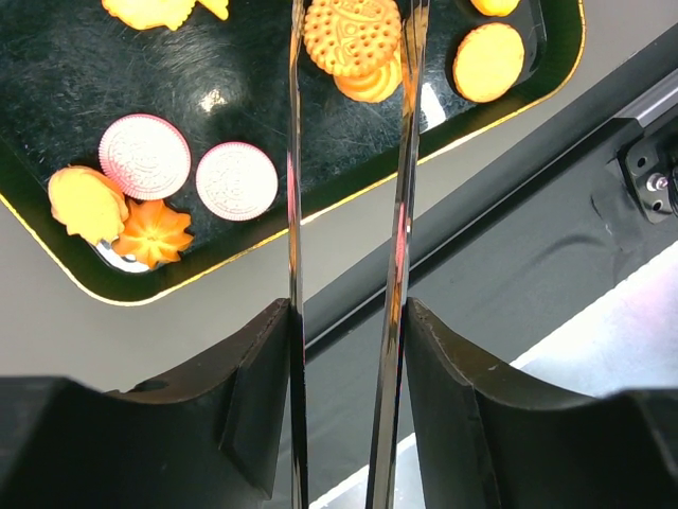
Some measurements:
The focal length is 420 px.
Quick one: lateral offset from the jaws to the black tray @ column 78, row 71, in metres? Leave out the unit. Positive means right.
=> -0.134
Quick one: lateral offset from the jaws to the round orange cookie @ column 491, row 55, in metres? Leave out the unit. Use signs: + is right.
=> 0.080
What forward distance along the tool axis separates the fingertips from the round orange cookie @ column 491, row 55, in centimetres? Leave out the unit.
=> 15.5
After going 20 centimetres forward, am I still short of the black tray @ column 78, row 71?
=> No.
